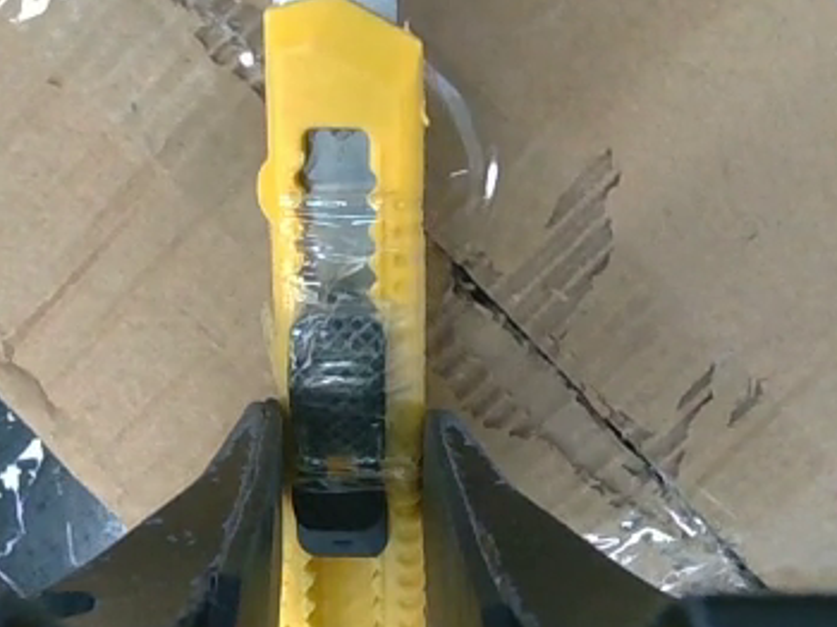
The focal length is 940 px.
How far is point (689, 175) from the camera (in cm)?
15.2
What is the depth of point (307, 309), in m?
0.136
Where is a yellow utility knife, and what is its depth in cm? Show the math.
Position in the image: (343, 175)
Edges: (273, 301), (424, 301)
Apparent size = 424 − 273 = 151 px
True size ≈ 2.2 cm
Distance = focal length × true size / apparent size = 940 × 2.2 / 151 = 13.7 cm
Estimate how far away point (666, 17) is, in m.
0.149
